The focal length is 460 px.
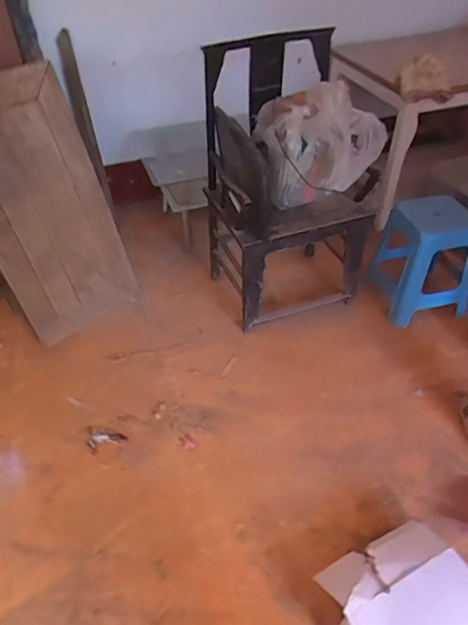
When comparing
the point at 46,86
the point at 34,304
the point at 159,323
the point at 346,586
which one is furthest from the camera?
the point at 159,323

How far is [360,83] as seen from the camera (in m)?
2.32

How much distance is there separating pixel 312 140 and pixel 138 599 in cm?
153.7

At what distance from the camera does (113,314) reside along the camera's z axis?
202.7cm

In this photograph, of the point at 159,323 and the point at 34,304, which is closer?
the point at 34,304

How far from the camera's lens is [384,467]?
1.65 m

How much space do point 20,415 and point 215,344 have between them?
2.597ft

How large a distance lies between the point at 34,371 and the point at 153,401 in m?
0.52

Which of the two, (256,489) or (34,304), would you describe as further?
(34,304)

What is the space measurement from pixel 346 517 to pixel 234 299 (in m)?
1.07

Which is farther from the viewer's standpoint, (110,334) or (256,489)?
(110,334)

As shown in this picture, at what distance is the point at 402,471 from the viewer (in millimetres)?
1631

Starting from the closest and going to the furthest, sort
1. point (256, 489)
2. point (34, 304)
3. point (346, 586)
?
point (346, 586) < point (256, 489) < point (34, 304)

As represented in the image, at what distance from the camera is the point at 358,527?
142.4 centimetres

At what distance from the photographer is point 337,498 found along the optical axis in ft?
4.84

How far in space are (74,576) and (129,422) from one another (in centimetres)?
50.6

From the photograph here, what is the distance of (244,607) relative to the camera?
1288 millimetres

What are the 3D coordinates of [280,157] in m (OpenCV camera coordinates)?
(0.161, -0.539, 1.609)

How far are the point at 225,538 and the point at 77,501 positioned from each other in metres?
0.49

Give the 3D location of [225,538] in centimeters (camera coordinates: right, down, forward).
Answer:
(-2.6, 68.6, 140.6)

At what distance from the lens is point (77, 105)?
7.372 ft

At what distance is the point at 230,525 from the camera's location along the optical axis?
1.43 m

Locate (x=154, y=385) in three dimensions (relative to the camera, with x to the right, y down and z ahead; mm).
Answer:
(-309, 283, 1804)
